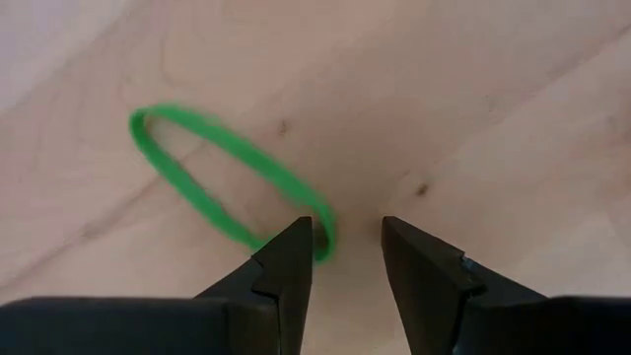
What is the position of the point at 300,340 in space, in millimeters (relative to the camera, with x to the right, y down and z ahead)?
(-5, 42, 83)

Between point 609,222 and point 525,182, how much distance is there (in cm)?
3.2

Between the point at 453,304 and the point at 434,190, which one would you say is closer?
the point at 453,304

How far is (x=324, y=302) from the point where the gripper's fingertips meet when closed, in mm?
25

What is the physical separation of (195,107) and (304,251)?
2.40 inches

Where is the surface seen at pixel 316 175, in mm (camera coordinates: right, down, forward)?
(0, -2, 107)

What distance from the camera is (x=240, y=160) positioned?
107 mm

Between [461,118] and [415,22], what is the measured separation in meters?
0.034

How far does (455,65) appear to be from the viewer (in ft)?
0.337

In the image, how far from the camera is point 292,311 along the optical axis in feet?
0.229

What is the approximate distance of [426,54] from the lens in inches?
4.04

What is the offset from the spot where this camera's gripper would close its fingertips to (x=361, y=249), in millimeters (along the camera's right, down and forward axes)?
(5, 5, 0)

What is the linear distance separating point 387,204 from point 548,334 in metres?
0.069

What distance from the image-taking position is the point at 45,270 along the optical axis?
11.2 cm

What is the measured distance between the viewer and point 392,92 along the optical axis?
10.4 cm

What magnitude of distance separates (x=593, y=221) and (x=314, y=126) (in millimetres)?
100

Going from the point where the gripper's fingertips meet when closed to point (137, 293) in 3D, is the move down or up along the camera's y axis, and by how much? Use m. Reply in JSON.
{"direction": "down", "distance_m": 0.021}

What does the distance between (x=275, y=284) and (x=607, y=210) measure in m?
0.116

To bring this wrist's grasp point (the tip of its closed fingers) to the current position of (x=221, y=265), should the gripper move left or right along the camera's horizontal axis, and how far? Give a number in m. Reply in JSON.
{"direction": "left", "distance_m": 0.044}

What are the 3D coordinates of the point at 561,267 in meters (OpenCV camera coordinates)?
(0.084, 0.030, 0.109)

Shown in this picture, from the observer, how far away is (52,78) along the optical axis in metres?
0.105

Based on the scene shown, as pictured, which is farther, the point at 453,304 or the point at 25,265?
the point at 25,265

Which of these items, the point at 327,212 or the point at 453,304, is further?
the point at 327,212

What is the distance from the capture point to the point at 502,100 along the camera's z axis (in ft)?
0.340

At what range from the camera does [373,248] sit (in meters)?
0.110
